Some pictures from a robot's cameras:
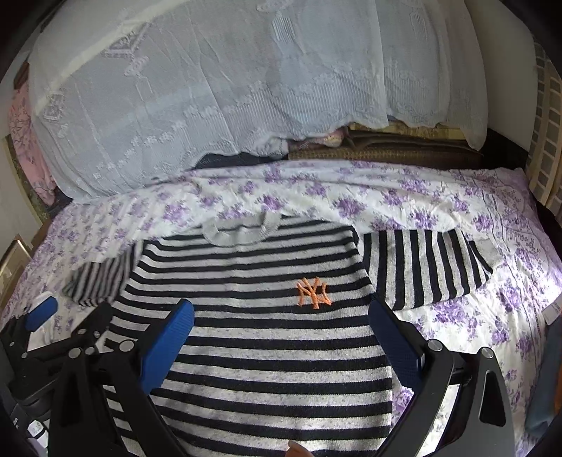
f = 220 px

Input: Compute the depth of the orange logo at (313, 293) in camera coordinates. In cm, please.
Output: Around 28.8 centimeters.
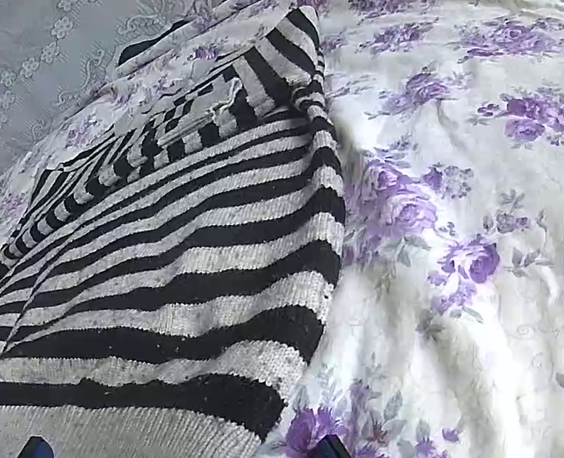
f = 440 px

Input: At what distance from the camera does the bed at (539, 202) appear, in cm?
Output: 13.1 centimeters or so.
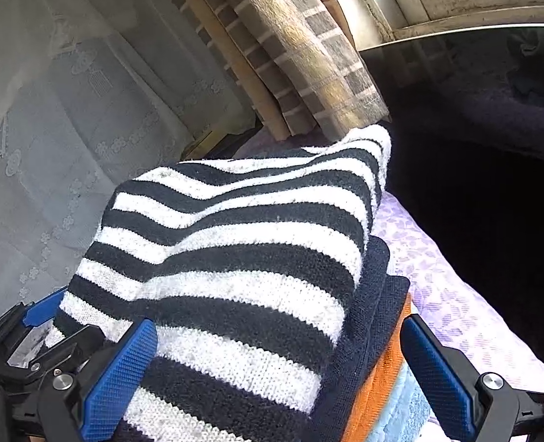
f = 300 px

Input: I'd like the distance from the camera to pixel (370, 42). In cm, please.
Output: Close to 41.0 centimeters.
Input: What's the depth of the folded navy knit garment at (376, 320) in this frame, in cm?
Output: About 16.1 centimeters.
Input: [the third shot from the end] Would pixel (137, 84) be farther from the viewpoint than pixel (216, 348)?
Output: yep
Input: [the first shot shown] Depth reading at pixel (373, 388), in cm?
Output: Around 18.0 centimeters.
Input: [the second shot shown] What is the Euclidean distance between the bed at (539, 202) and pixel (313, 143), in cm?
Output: About 11.0 centimeters.
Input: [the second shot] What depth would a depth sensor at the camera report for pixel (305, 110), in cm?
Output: Pixel (305, 110) sits about 24.7 centimeters away.
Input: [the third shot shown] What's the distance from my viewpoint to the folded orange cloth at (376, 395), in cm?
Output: 14.0 centimeters.
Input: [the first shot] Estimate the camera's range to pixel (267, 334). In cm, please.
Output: Depth: 24.9 centimeters.
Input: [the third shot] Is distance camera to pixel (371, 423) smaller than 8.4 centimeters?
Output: nope
